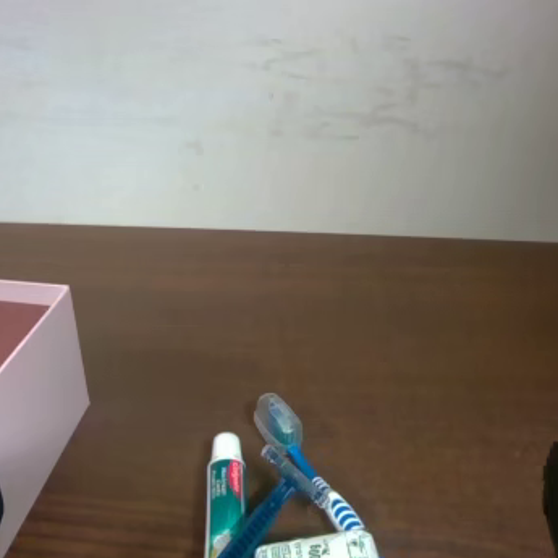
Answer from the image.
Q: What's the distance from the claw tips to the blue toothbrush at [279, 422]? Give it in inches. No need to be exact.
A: Something like 9 inches.
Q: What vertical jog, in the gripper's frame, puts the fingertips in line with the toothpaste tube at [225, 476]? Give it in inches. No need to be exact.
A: Move the gripper 5 inches down.
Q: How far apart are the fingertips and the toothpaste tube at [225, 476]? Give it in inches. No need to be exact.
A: approx 8 inches
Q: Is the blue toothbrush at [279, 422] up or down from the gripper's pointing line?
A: Shift down.
